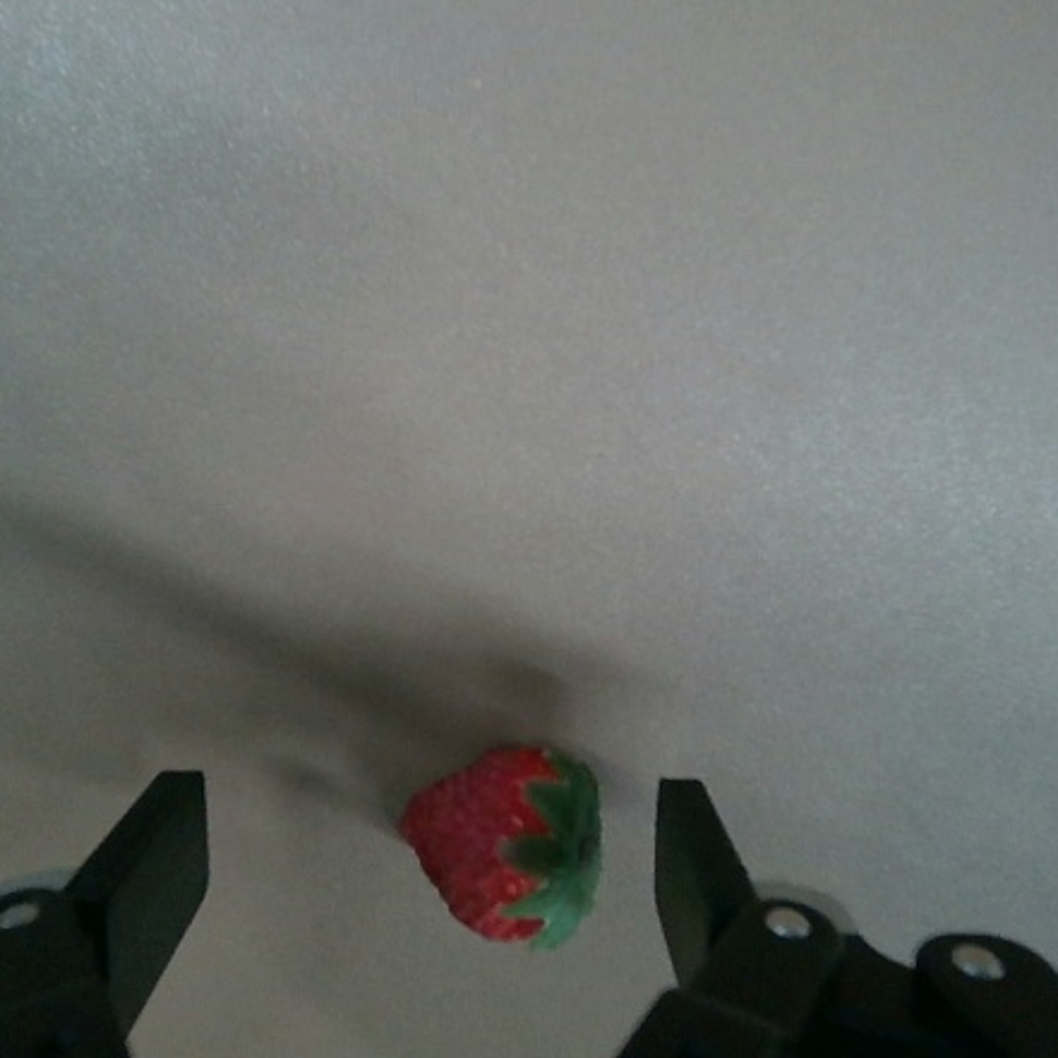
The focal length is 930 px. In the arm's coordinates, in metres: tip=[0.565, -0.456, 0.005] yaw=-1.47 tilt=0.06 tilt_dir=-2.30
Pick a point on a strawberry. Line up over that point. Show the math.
Strawberry: at (500, 831)
Spot straight below the gripper: (431, 844)
Error right in the picture: about 0.012 m
Error up in the picture: about 0.008 m
Picture right, in the arm's axes = (cos(yaw), sin(yaw)) = (cos(-1.47), sin(-1.47)) = (0.101, -0.995)
Picture up, in the arm's axes = (-sin(yaw), cos(yaw)) = (0.995, 0.101)
Move = error right * picture right + error up * picture up = 0.012 * (0.101, -0.995) + 0.008 * (0.995, 0.101) = (0.009, -0.011) m
Goal = tip + move = (0.565, -0.456) + (0.009, -0.011) = (0.574, -0.467) m
Length of the move = sqrt(0.009^2 + (-0.011)^2) = 0.014 m
Lined up already (within 0.02 m)? 0.014 < 0.02, so yes
